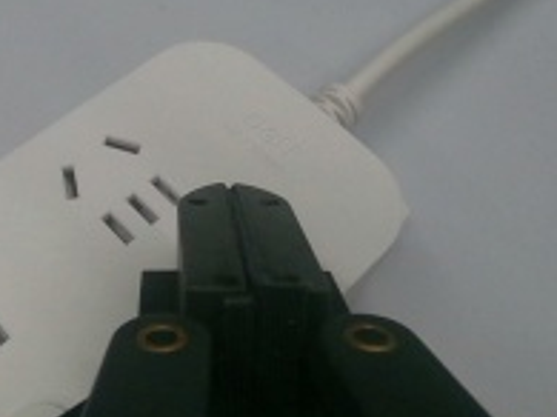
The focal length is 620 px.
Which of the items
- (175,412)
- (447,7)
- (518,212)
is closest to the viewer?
(175,412)

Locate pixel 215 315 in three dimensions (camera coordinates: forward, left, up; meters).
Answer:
(0.075, 0.008, -0.013)

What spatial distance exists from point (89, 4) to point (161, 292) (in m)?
0.134

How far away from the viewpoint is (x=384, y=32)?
0.202m

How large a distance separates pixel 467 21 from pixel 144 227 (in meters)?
0.139

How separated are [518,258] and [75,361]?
0.384 ft

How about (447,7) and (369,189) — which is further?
(447,7)

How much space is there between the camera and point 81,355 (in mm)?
105

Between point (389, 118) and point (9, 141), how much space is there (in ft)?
0.350

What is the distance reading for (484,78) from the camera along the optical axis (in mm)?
200

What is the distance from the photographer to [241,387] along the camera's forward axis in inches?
3.02

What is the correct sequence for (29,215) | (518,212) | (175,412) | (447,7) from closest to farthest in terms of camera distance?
1. (175,412)
2. (29,215)
3. (518,212)
4. (447,7)

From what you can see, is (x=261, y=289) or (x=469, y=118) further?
(x=469, y=118)

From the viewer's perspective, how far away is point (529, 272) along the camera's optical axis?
0.558 feet

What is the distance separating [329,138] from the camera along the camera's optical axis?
138 millimetres

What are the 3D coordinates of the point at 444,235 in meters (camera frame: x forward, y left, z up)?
(0.170, -0.041, -0.007)

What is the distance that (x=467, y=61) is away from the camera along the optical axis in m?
0.202

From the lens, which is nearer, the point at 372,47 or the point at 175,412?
the point at 175,412

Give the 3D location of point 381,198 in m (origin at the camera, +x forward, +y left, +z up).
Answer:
(0.133, -0.020, 0.002)

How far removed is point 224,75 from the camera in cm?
14.1

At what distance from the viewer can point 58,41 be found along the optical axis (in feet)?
0.581

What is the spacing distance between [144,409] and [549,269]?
13.8cm
